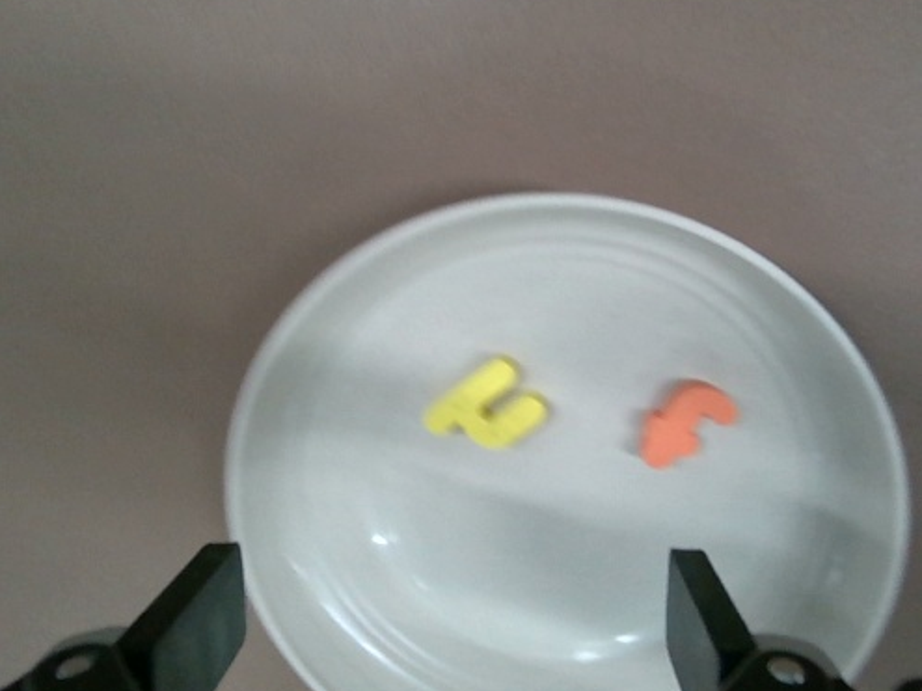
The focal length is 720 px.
Input: How long is a straight line from the fingertips to the plate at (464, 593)? Tell me briefly.
Output: I'd put it at 8.8 cm.
